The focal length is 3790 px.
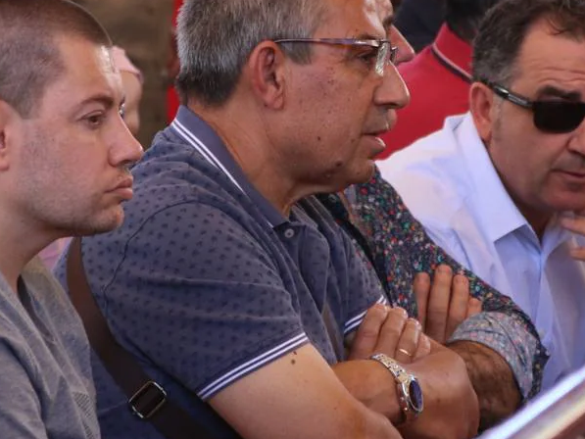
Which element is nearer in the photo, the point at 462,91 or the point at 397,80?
the point at 397,80

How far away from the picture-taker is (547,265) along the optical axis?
316 inches

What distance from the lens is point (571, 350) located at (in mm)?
8113

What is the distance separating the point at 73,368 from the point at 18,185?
10.8 inches

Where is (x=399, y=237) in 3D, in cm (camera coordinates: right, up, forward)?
(20, -3, 726)

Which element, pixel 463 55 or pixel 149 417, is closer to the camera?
pixel 149 417

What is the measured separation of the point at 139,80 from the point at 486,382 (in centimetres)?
271

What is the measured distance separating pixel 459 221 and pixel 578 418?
3.73 metres

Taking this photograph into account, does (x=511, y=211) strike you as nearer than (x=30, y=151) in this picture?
No

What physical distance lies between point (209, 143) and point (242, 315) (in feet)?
1.98

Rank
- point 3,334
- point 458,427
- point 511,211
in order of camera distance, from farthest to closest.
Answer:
point 511,211, point 458,427, point 3,334

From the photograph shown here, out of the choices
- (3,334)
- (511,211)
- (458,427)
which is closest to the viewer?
(3,334)

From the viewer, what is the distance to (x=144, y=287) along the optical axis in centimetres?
586

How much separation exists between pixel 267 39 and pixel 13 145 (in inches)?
40.3

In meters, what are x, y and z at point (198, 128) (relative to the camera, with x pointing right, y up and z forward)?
(-0.16, 0.15, 6.31)

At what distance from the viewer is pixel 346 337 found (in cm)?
662

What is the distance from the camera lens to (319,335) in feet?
20.6

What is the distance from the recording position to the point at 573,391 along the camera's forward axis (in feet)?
13.3

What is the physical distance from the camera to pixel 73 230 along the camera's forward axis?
215 inches

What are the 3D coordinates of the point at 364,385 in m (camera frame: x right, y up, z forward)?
(0.12, -0.27, 6.11)

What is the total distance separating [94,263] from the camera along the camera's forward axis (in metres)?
5.98

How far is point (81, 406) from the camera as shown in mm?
5321

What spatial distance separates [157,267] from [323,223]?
3.18ft
